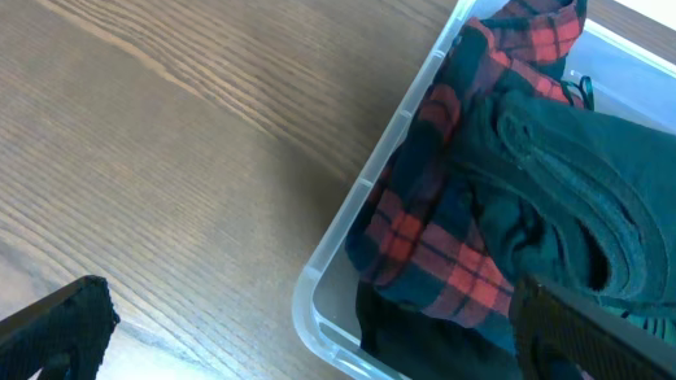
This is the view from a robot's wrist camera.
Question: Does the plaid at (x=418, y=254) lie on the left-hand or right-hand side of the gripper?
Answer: Right, as far as I can tell.

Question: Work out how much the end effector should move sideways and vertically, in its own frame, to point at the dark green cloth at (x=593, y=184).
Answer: It's 148mm to the right and 37mm down.

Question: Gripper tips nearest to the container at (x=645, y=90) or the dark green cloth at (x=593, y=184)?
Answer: The dark green cloth, it's closer.

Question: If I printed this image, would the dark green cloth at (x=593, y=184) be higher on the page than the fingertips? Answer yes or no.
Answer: Yes.

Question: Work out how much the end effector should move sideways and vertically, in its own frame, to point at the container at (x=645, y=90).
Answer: You'd move 243mm to the right and 21mm down.

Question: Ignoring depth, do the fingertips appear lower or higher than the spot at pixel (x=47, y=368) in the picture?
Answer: In the picture, the fingertips appear higher than the spot at pixel (x=47, y=368).

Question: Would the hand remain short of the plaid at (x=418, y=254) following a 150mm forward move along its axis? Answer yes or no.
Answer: No.

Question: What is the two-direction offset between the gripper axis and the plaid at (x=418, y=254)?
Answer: Move the gripper 66mm to the right and 86mm down.

